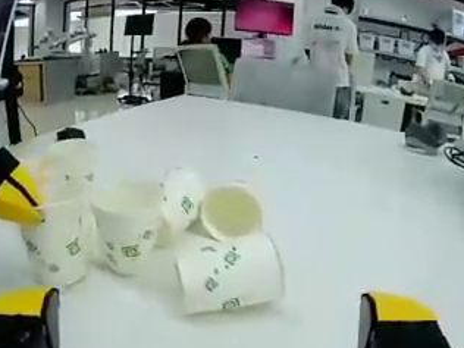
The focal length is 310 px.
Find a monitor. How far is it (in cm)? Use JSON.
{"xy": [262, 16], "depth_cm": 283.8}
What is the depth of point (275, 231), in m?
0.390
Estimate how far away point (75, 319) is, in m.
0.226
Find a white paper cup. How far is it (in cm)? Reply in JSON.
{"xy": [229, 215], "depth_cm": 35.5}
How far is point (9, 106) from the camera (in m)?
0.678
